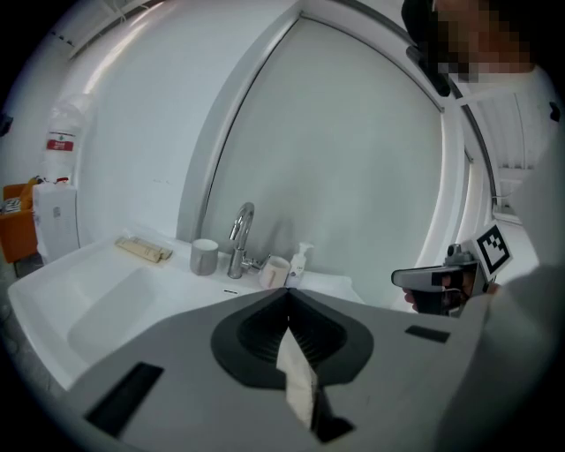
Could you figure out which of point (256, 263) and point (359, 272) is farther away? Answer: Point (359, 272).
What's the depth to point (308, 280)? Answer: 51.4 centimeters.
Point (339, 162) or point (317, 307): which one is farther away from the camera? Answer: Point (339, 162).
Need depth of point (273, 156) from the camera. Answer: 54.9 centimeters.
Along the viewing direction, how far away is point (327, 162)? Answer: 58.7 centimeters.
